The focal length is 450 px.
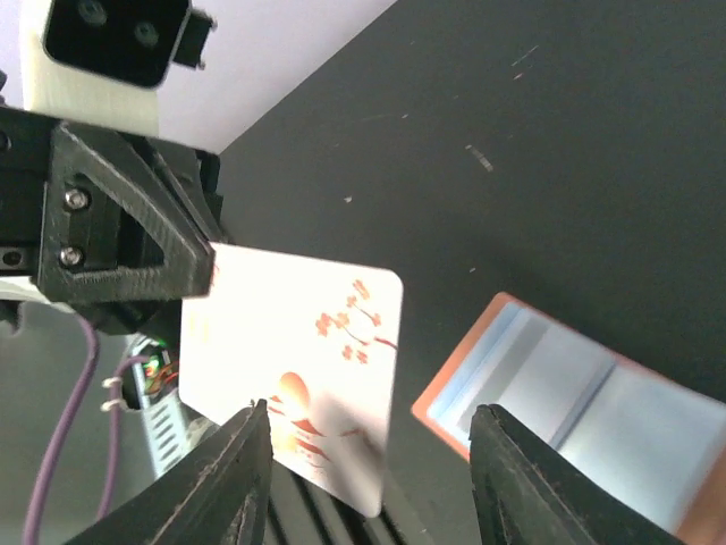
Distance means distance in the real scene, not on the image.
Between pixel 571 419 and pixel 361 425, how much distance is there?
0.200 m

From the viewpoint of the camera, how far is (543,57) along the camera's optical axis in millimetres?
421

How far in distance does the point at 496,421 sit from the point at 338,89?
541mm

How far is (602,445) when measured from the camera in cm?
23.7

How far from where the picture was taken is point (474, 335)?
0.306 m

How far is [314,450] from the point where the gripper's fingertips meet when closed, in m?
0.019

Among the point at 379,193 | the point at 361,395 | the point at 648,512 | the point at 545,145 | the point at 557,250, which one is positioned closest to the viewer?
the point at 361,395

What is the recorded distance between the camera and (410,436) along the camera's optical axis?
29.4cm

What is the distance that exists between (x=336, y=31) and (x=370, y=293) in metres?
0.671

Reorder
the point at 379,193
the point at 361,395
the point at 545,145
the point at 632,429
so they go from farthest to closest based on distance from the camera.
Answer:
the point at 379,193
the point at 545,145
the point at 632,429
the point at 361,395

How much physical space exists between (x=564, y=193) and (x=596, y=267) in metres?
0.069

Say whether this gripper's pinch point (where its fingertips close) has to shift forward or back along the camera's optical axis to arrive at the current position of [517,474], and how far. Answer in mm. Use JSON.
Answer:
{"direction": "back", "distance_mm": 27}

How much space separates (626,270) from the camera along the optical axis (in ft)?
0.938

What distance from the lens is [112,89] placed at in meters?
0.171

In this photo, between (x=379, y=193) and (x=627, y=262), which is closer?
(x=627, y=262)

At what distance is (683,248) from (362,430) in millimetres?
276

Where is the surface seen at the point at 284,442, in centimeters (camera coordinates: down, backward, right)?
(4.3, -11.4, -1.9)

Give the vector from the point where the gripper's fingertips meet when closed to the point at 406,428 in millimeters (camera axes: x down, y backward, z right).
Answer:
(71, -203, 30)

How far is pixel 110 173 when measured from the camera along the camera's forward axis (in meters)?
0.142

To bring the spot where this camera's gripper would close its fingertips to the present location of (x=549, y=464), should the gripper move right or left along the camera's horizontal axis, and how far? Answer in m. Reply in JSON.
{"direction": "right", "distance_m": 0.026}

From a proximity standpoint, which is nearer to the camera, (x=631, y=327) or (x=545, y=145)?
(x=631, y=327)

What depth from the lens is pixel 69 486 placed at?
40.6 centimetres

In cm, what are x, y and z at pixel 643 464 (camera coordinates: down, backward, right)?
(9.7, -22.4, 14.6)

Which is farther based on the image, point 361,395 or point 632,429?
point 632,429

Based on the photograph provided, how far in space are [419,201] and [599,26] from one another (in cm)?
23.9

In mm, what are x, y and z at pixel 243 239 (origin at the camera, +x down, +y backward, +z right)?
(-38, -486, -126)

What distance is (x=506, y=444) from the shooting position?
7.4cm
